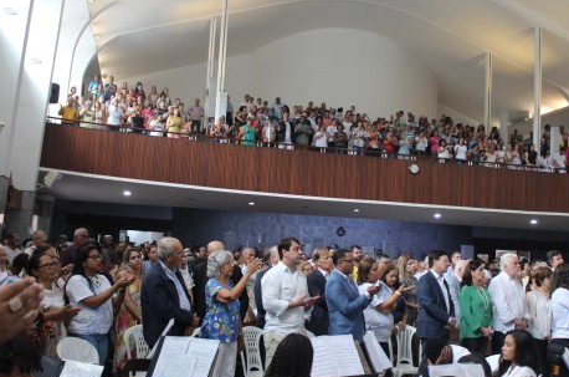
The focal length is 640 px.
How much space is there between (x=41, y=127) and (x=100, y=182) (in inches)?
78.7

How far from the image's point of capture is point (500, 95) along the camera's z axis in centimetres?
2264

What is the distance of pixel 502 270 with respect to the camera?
6.99 m

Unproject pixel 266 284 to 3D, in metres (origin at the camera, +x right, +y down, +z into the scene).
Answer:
(-0.16, 0.86, 5.80)

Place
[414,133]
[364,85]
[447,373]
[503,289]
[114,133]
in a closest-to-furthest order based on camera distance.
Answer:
[447,373] → [503,289] → [114,133] → [414,133] → [364,85]

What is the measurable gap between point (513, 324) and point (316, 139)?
903 cm

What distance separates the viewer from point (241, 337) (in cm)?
616

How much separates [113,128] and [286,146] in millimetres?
3830

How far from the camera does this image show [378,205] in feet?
51.0

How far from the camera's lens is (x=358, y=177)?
15081mm

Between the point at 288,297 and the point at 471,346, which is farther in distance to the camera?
the point at 471,346

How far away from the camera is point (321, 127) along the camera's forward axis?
15599 millimetres

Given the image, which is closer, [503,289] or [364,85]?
[503,289]

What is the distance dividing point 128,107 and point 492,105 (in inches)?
552

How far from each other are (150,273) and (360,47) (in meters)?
17.9

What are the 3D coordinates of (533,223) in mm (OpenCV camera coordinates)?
(6993, 975, 17625)

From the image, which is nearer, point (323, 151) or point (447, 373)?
point (447, 373)

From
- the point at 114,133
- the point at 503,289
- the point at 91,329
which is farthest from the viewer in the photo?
the point at 114,133

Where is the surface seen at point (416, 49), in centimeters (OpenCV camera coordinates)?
(462, -485, 2226)

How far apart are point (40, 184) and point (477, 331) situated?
9848 mm

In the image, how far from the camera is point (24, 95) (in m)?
12.6

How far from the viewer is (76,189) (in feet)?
52.4

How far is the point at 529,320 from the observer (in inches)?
274
